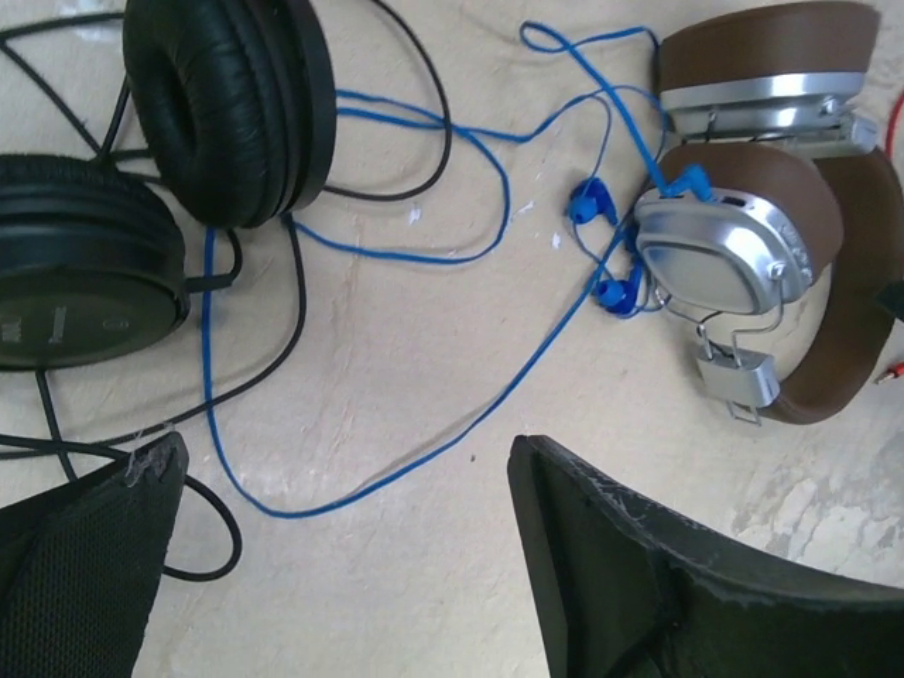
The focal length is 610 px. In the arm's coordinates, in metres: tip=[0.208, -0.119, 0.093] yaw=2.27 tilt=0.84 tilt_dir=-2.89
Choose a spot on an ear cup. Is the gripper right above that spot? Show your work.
Ear cup: pixel (760, 170)
Going straight down, the gripper lands at: (271, 392)
Error right in the image ≈ 0.174 m
Error up in the image ≈ 0.084 m
Image right, in the arm's axes = (cos(yaw), sin(yaw)) = (cos(2.27), sin(2.27)) = (-0.644, 0.765)
Image up, in the arm's axes = (-sin(yaw), cos(yaw)) = (-0.765, -0.644)
Move = error right × image right + error up × image up = 0.174 × (-0.644, 0.765) + 0.084 × (-0.765, -0.644) = (-0.176, 0.079) m
Target = tip + move = (0.208, -0.119) + (-0.176, 0.079) = (0.032, -0.040) m
Length of the move = √((-0.176)² + 0.079²) = 0.193 m
Lined up (within 0.02 m)? 0.193 ≥ 0.02, so no
